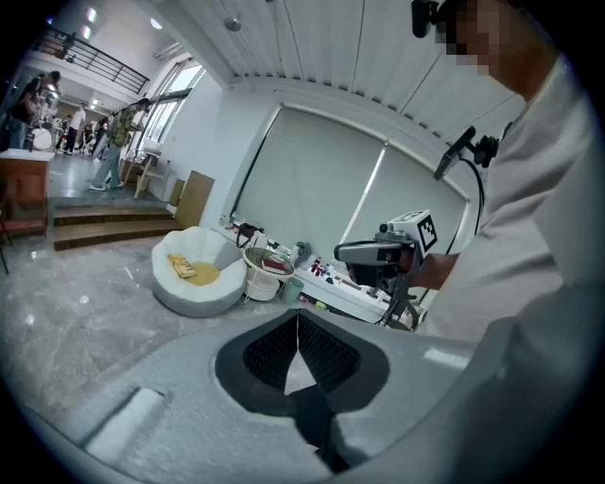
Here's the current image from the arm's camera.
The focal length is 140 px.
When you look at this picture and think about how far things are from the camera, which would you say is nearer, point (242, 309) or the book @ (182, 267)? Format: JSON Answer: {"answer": "book @ (182, 267)"}
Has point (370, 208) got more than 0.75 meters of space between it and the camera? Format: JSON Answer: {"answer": true}
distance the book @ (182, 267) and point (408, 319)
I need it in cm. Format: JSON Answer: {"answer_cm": 266}
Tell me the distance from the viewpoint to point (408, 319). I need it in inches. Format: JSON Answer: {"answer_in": 61}
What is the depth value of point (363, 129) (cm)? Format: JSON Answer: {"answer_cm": 163}
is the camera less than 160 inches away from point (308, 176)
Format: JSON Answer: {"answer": true}
